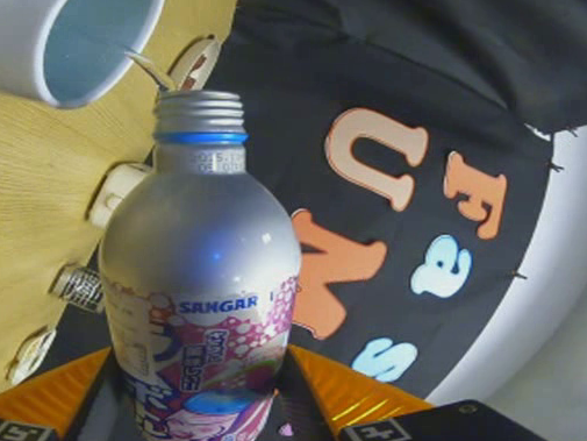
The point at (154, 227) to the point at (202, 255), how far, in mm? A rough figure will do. ~17mm
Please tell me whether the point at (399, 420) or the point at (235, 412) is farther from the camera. the point at (235, 412)
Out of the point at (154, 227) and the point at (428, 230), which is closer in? the point at (154, 227)
